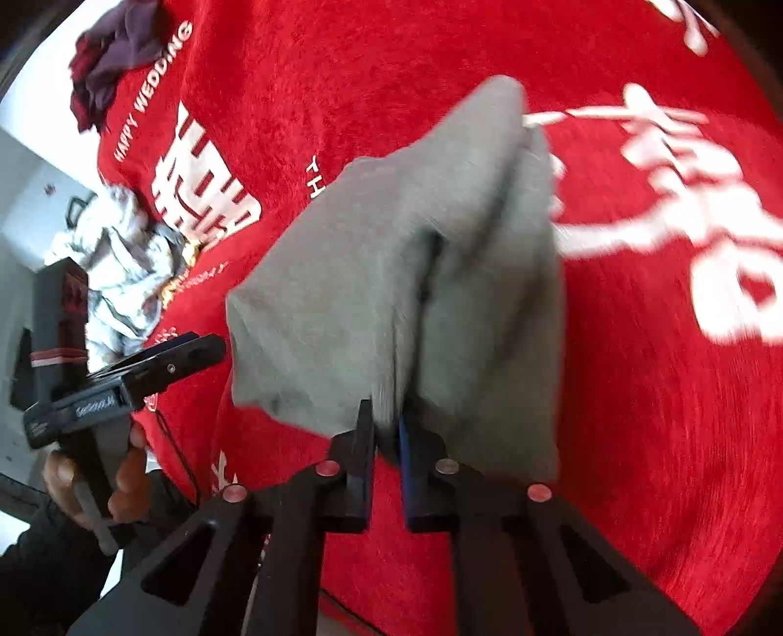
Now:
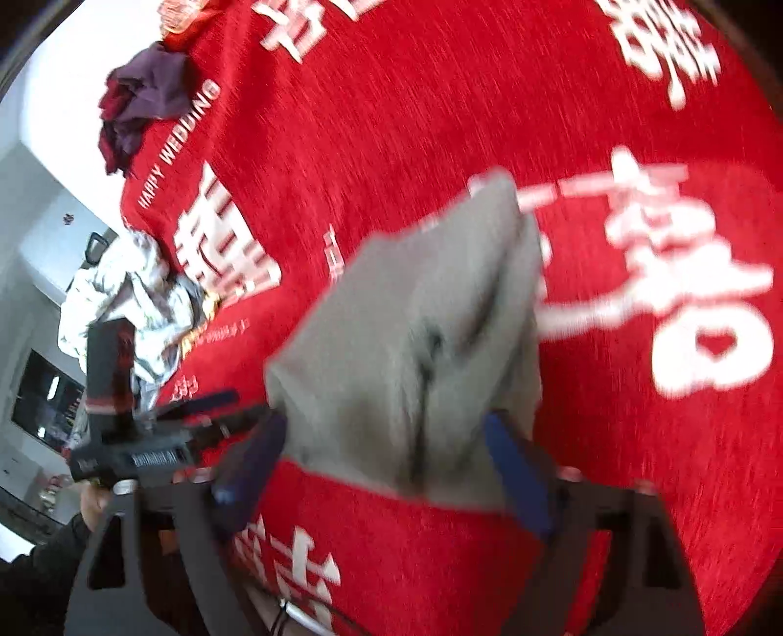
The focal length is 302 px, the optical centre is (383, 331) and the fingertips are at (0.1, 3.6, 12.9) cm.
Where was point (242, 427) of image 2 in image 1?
[194, 365]
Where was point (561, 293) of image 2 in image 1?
[579, 213]
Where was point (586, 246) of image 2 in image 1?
[603, 168]
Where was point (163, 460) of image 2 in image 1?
[104, 406]
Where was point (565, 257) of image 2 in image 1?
[580, 178]
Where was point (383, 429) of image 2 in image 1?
[366, 365]
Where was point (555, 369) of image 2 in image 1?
[578, 292]
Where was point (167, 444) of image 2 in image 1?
[105, 388]
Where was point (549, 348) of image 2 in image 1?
[570, 267]
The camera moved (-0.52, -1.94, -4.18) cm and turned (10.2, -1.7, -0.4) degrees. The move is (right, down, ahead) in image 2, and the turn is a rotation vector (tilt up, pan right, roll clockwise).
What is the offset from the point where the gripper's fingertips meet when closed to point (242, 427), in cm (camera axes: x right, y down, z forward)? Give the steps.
Match in image 1: (194, 365)
Lens distortion: too large to triangulate
Depth by eye ≈ 18.5 cm
Right of the camera ≈ -9.7 cm
Down from the camera ≈ 6.6 cm
Offset = (right, down, depth) − fingertips = (-9.7, 6.6, 18.5) − (0.1, 3.6, 12.9) = (-9.8, 3.0, 5.6) cm
Would closing now pinch that exact spot? no
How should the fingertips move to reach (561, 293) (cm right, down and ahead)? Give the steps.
Match in image 1: (579, 213)
Lens distortion: too large to triangulate
Depth by eye ≈ 21.1 cm
Right of the camera ≈ 14.3 cm
Down from the camera ≈ -3.1 cm
Offset = (right, down, depth) − fingertips = (14.3, -3.1, 21.1) − (0.1, 3.6, 12.9) = (14.2, -6.7, 8.2) cm
Would closing now pinch that exact spot? no
